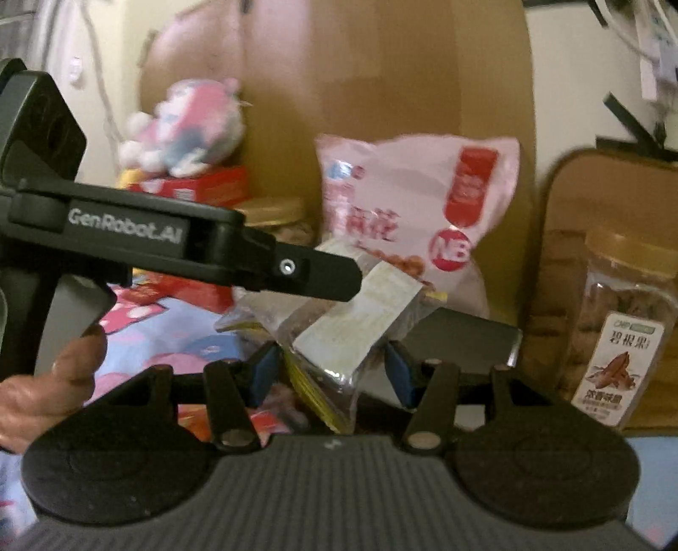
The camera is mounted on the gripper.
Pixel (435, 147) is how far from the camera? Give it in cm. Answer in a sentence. From the viewpoint of this photo, pixel (435, 147) is 30.7cm away.
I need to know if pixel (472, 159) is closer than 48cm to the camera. Yes.
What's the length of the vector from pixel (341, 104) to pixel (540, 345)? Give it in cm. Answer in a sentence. Going straight from pixel (341, 104) to pixel (540, 345) covers 37.7cm.
